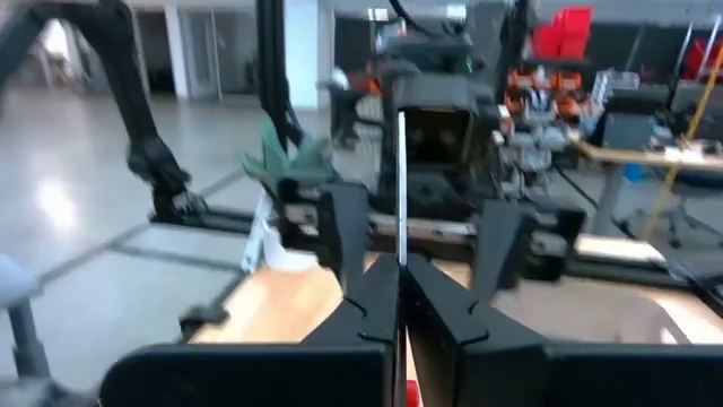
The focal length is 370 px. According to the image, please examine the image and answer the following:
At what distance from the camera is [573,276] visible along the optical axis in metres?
0.614

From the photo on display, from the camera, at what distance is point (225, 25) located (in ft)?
15.897

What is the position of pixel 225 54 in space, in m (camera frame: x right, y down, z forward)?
(-1.865, -2.058, 4.982)

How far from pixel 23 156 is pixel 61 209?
182.9 centimetres

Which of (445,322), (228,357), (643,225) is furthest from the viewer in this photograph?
(643,225)

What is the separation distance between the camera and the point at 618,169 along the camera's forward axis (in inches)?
94.03

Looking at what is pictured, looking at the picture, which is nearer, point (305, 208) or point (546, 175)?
point (305, 208)

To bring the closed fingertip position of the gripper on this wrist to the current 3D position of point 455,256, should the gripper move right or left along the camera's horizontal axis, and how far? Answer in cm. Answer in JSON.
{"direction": "right", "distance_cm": 4.8}

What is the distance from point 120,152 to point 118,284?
2970 mm

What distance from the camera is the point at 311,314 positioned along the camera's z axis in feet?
1.680

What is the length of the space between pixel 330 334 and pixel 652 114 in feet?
8.066

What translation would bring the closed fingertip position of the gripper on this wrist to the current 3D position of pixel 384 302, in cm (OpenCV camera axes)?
(-0.6, 0.1, -3.6)

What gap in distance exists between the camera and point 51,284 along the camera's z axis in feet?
6.393

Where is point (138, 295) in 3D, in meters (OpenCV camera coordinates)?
(-1.168, 0.472, 1.901)

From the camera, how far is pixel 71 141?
4.517 m

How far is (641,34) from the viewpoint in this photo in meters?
3.878

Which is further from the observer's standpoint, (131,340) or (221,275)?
(221,275)

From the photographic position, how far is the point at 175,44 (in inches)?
196.35

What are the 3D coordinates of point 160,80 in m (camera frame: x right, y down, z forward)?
(-2.891, -1.793, 5.235)

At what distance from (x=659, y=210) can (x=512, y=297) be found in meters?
3.278

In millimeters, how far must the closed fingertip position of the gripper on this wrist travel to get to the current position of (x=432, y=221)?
116

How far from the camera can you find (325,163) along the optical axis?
0.579 meters

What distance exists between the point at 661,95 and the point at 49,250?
11.896ft

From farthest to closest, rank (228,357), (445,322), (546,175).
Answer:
(546,175) > (445,322) > (228,357)

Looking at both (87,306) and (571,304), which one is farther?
(87,306)

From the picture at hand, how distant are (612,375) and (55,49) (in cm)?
667.8

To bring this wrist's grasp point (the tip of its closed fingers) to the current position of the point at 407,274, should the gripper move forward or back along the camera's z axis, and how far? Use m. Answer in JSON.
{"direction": "back", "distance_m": 0.018}
